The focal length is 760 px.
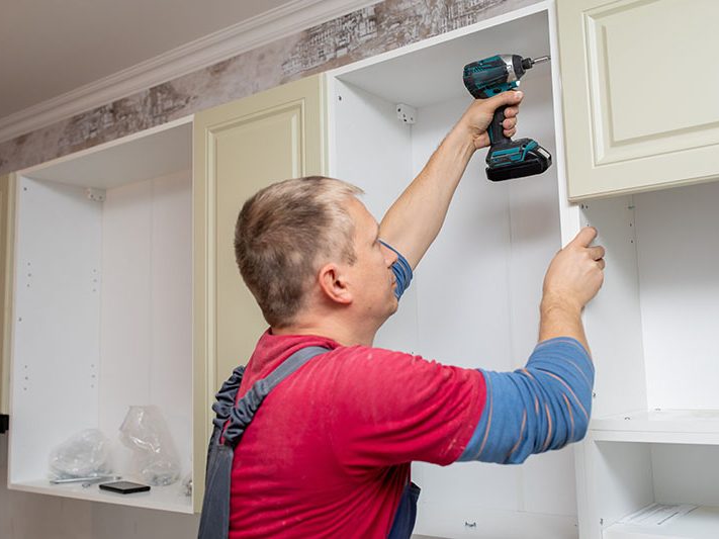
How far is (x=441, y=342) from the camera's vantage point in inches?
80.0

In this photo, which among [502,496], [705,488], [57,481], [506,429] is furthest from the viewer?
[57,481]

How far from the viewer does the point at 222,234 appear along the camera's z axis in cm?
206

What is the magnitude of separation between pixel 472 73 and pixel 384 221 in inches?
14.1

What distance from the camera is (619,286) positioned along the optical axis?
1.56 m

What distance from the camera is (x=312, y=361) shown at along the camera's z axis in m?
1.11

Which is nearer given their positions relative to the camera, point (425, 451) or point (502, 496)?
point (425, 451)

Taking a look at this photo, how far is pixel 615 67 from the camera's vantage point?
139cm

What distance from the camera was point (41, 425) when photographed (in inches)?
107

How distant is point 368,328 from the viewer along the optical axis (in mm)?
1277

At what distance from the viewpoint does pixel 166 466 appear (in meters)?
2.57

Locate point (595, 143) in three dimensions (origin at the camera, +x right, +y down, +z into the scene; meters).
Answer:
(0.43, -0.23, 1.40)

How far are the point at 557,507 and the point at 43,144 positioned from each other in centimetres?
286

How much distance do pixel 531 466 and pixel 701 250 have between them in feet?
2.14

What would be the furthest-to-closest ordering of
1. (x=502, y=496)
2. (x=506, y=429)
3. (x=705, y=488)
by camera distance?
1. (x=502, y=496)
2. (x=705, y=488)
3. (x=506, y=429)

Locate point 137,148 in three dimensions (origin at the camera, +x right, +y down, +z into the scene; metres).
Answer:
(-0.72, -0.39, 2.49)

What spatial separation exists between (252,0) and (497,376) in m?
1.93

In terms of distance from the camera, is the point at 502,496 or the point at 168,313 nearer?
the point at 502,496

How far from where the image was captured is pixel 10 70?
3.08 metres

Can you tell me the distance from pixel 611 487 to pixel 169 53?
2.32 metres

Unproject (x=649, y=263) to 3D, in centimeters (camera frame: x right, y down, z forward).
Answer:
(63, -1, 166)

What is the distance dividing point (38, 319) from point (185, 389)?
59 centimetres

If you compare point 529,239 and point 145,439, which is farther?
point 145,439
